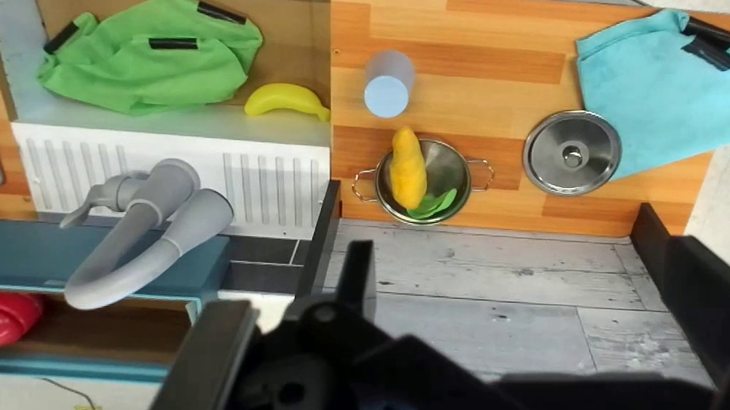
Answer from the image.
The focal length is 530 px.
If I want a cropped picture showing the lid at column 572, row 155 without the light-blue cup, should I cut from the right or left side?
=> Left.
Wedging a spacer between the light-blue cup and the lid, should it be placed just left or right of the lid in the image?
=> Left.
